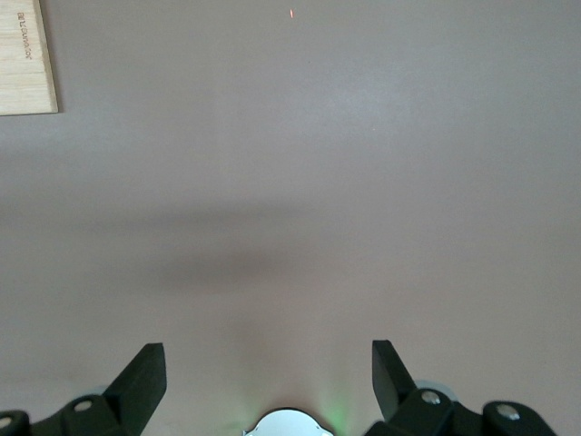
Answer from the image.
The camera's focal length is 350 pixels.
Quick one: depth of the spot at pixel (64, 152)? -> 62.8 cm
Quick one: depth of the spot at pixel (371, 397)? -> 70.3 cm
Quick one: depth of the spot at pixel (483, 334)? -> 66.7 cm
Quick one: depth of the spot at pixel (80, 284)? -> 67.8 cm
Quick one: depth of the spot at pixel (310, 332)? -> 68.0 cm
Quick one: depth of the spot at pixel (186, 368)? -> 70.6 cm
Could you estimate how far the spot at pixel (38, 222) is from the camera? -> 65.6 cm
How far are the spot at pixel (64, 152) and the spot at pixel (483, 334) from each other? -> 84.9 cm
